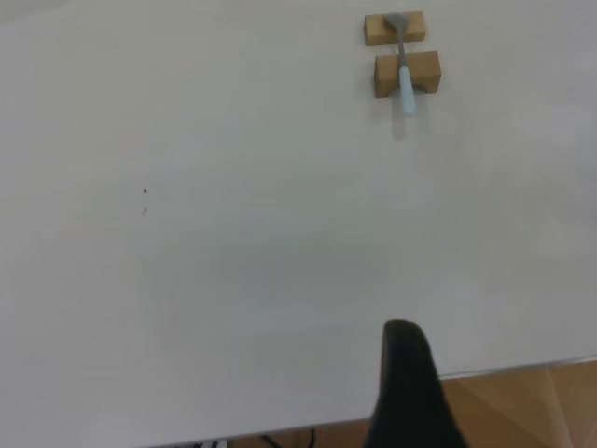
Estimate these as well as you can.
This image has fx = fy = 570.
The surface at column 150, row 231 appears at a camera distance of 53 cm.
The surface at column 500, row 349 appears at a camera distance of 46 cm.
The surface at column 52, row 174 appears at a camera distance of 57 cm.
